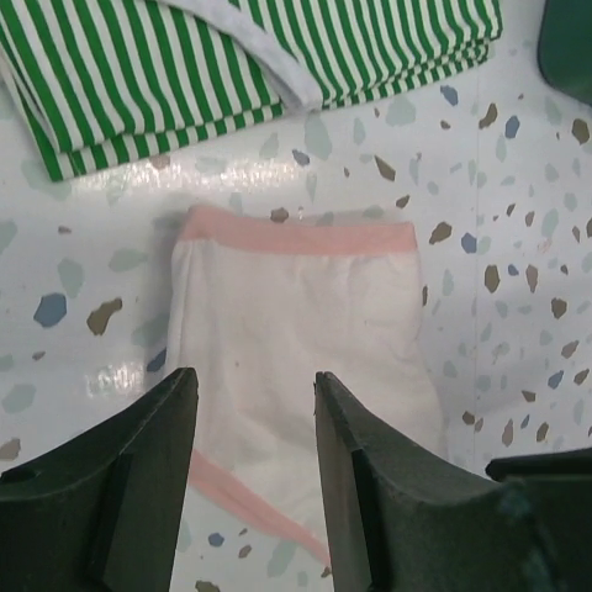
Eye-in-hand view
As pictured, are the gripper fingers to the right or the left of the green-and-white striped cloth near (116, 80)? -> right
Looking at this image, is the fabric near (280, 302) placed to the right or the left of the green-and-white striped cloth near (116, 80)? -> right
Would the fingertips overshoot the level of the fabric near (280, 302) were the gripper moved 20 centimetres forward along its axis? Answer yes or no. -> yes
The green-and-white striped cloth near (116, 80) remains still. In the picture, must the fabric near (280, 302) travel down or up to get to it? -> up
